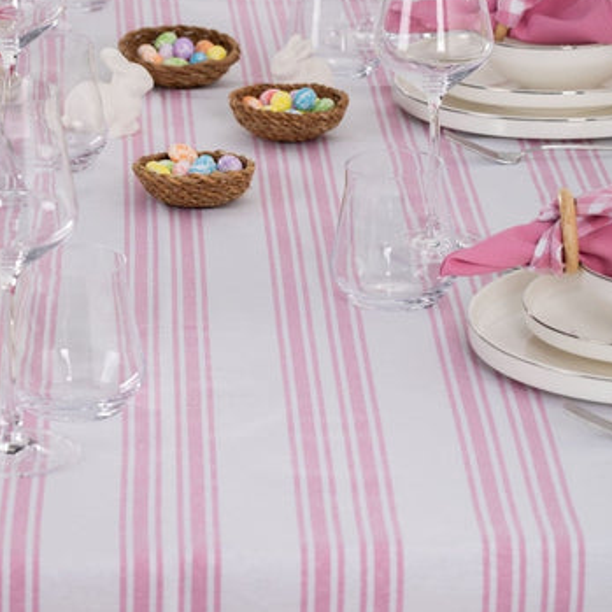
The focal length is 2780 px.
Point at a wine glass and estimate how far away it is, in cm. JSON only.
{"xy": [9, 239], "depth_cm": 166.2}
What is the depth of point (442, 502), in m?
1.662
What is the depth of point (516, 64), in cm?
222.5
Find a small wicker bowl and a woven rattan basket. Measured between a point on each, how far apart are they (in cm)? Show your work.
Small wicker bowl: at (181, 71), depth ~ 229.5 cm
Woven rattan basket: at (195, 183), depth ~ 203.6 cm
Gap across the image ~ 9.7 cm
Depth gap = 229.5 - 203.6 = 25.9 cm
Distance = sqrt(gap across the image**2 + depth gap**2) = sqrt(9.7**2 + 25.9**2) = 27.7 cm
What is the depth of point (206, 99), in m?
2.292
